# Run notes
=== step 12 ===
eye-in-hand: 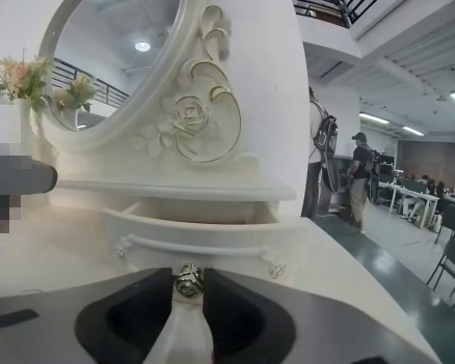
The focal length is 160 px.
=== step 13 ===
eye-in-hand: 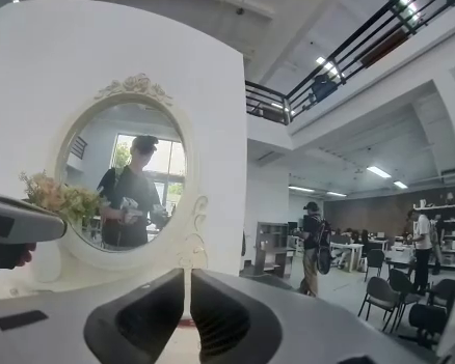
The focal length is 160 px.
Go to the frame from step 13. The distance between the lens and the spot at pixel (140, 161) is 47.8 centimeters.
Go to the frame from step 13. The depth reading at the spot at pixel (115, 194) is 43.6 centimeters.
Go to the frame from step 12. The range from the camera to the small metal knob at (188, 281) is 9.7 centimeters.
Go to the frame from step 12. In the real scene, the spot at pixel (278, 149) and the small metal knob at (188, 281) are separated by 26.8 centimeters, point to point.
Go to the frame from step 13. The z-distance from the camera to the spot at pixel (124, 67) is 46.3 centimeters.
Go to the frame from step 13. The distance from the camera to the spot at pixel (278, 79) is 407.3 centimeters.
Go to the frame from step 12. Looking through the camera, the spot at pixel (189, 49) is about 22.6 centimeters away.
